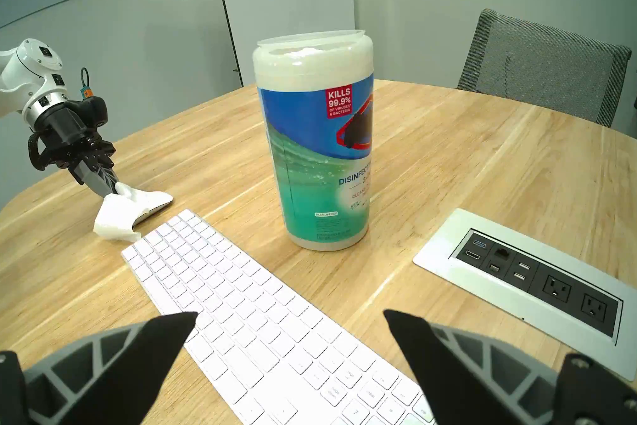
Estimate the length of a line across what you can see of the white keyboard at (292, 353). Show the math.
Real size ≈ 11.4 cm
Opposite edges: (234, 411), (329, 318)
Size in the image = sqrt((329 - 234)^2 + (411 - 318)^2) = 133 px
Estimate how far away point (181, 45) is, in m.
1.80
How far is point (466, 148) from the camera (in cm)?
49.1
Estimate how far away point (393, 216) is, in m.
0.39
